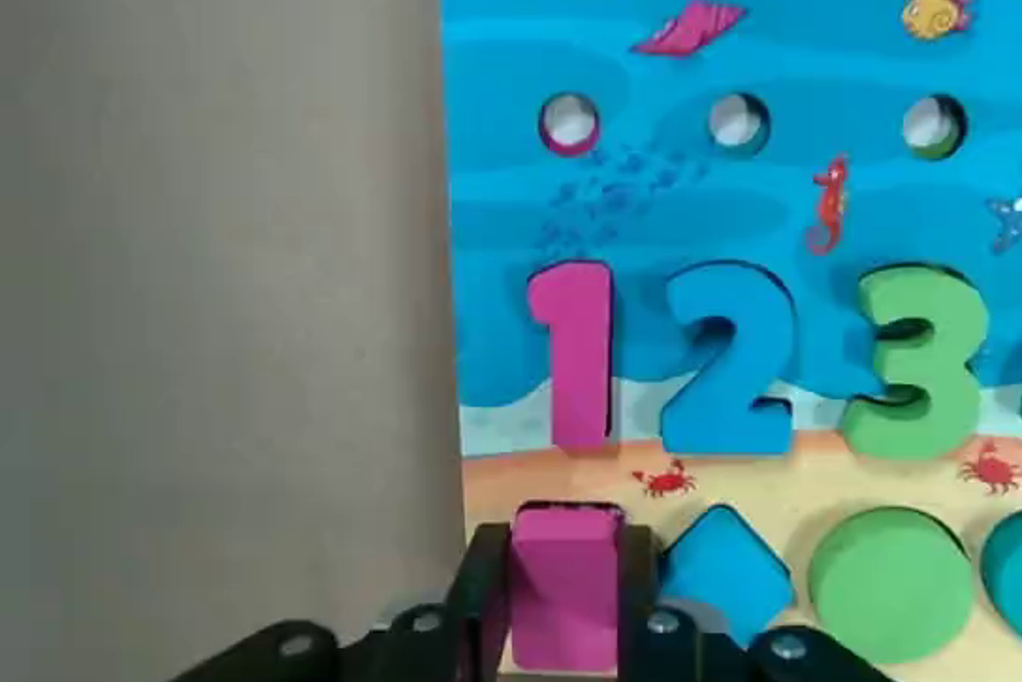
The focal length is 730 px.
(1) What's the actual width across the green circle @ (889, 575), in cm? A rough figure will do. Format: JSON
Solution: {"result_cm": 3}
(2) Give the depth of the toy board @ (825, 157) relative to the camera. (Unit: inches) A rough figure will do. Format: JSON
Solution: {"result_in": 6}
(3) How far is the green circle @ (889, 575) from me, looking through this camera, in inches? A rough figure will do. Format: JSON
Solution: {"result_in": 6}
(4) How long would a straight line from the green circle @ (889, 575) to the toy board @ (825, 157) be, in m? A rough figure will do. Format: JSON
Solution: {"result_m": 0.09}
